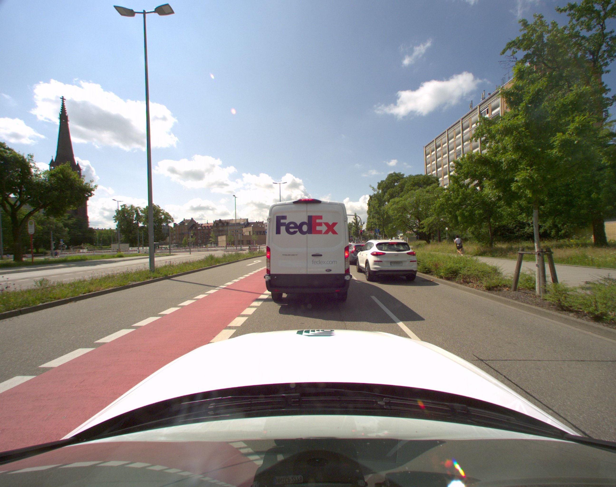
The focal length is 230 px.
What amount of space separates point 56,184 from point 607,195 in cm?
4116

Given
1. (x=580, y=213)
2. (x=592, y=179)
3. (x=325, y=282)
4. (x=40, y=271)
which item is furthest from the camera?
(x=40, y=271)

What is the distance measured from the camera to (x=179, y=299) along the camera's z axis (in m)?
6.39

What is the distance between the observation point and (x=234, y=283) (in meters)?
8.94

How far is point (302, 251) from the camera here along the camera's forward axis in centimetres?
531

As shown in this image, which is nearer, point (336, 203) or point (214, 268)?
point (336, 203)

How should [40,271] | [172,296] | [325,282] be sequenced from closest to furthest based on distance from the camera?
[325,282] < [172,296] < [40,271]

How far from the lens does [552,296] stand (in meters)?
4.80

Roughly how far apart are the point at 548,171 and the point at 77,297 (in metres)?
12.2

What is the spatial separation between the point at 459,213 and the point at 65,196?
34939 mm

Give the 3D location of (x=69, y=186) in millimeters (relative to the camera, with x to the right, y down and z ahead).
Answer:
(-24540, -5554, 23263)

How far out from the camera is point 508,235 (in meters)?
26.6

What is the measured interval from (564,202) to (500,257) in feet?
14.3

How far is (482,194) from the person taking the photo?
658cm

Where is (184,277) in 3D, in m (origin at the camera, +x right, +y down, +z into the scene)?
(-5.83, 1.60, 10.53)

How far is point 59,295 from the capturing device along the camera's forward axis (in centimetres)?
614

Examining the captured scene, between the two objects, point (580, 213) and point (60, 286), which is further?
point (580, 213)

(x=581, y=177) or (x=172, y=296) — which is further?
(x=581, y=177)

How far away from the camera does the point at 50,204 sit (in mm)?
22735

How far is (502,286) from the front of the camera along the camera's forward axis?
6691mm

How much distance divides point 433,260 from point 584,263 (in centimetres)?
634

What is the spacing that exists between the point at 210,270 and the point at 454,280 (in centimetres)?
1214

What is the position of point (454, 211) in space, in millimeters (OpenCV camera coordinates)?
(10616, -2288, 17249)
